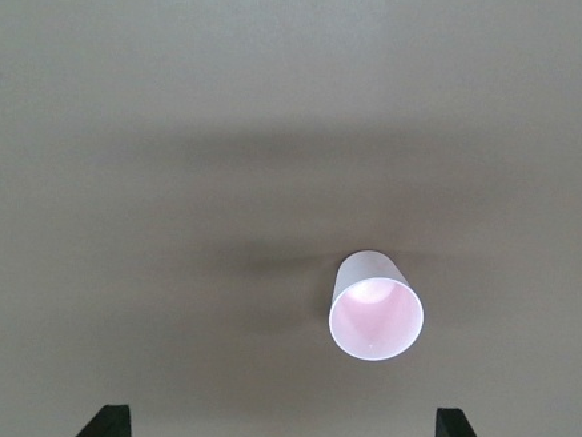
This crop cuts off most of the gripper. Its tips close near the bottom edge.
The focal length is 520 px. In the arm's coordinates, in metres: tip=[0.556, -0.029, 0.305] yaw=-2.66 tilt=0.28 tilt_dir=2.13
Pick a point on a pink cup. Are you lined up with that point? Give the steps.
Pink cup: at (377, 312)
Where the gripper would land: (298, 168)
Offset right in the image: about 0.070 m
Offset up in the image: about -0.131 m
Image right, in the arm's axes = (cos(yaw), sin(yaw)) = (cos(-2.66), sin(-2.66)) = (-0.886, -0.463)
Image up, in the arm's axes = (-sin(yaw), cos(yaw)) = (0.463, -0.886)
Move = offset right * image right + offset up * image up = 0.070 * (-0.886, -0.463) + (-0.131) * (0.463, -0.886) = (-0.123, 0.084) m
Target = tip + move = (0.556, -0.029) + (-0.123, 0.084) = (0.433, 0.055) m
Distance to move = sqrt((-0.123)^2 + 0.084^2) = 0.149 m
Lined up (within 0.02 m)? 0.149 >= 0.02, so no
